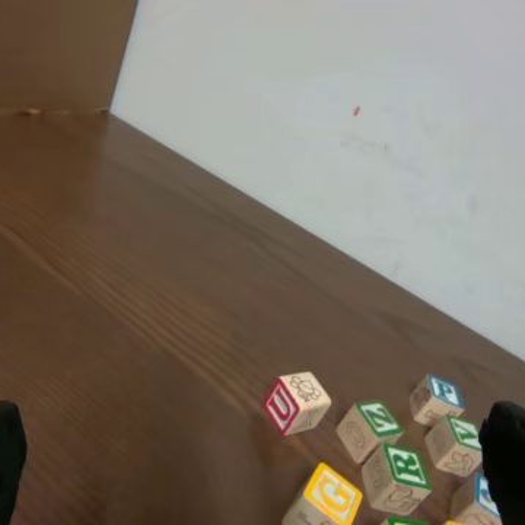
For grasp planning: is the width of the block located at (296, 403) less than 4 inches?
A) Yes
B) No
A) Yes
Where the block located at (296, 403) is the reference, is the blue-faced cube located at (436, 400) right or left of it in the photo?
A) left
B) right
B) right
